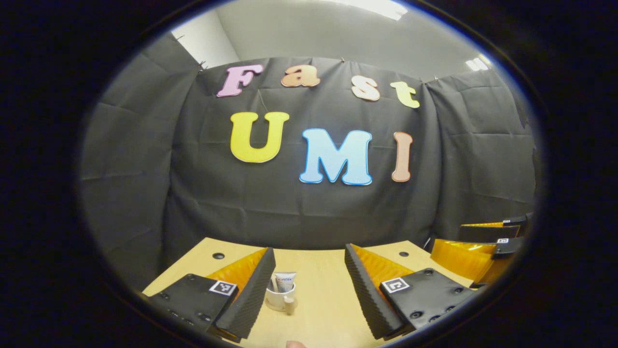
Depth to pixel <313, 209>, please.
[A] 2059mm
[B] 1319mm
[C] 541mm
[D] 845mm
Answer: [D]
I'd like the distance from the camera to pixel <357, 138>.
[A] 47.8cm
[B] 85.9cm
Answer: [B]
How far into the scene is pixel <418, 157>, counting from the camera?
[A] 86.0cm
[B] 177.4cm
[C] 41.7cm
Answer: [A]
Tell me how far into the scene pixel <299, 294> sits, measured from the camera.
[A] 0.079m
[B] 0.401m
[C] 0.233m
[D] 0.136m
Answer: [B]
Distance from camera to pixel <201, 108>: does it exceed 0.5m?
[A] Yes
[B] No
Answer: [A]
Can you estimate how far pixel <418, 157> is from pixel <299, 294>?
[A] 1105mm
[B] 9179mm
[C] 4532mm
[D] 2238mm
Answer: [A]
